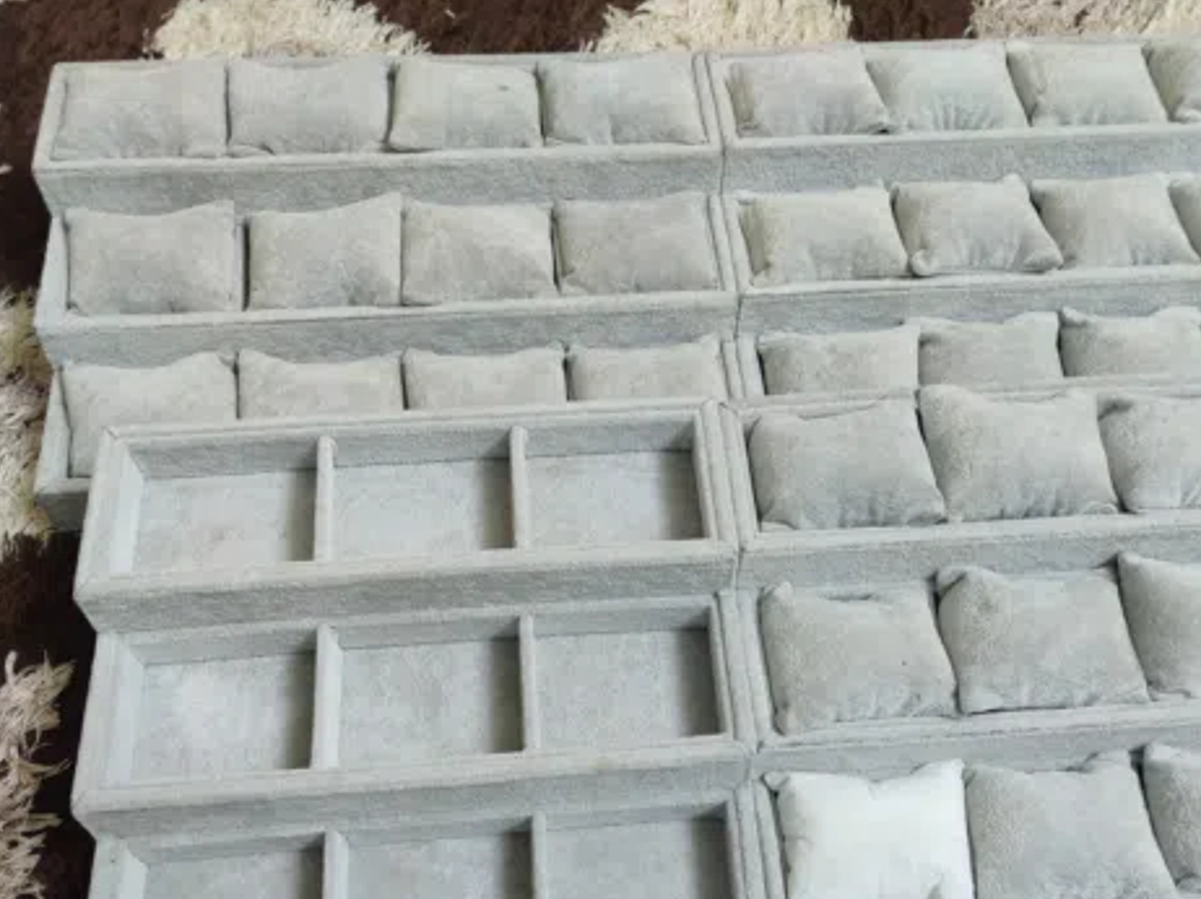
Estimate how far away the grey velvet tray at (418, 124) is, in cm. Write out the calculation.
Opposite edges: (37, 141), (708, 120)
Real span ≈ 39.7 cm
Span in the image = √((708 − 37)² + (141 − 120)²) = 671 px
Focal length ≈ 1300 px
Distance from the camera = focal length × real span ÷ span in the image = 1300 × 39.7 ÷ 671 = 76.9 cm
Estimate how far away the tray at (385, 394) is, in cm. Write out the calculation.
Opposite edges: (33, 488), (738, 345)
Real span ≈ 40.4 cm
Span in the image = √((738 − 33)² + (488 − 345)²) = 719 px
Distance from the camera = focal length × real span ÷ span in the image = 1300 × 40.4 ÷ 719 = 73.0 cm
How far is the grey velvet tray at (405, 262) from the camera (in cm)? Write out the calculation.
Opposite edges: (37, 293), (728, 270)
Real span ≈ 39.9 cm
Span in the image = √((728 − 37)² + (293 − 270)²) = 691 px
Distance from the camera = focal length × real span ÷ span in the image = 1300 × 39.9 ÷ 691 = 75.1 cm
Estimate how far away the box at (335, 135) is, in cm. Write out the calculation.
Opposite edges: (34, 139), (709, 122)
Real span ≈ 39.9 cm
Span in the image = √((709 − 34)² + (139 − 122)²) = 675 px
Distance from the camera = focal length × real span ÷ span in the image = 1300 × 39.9 ÷ 675 = 76.8 cm
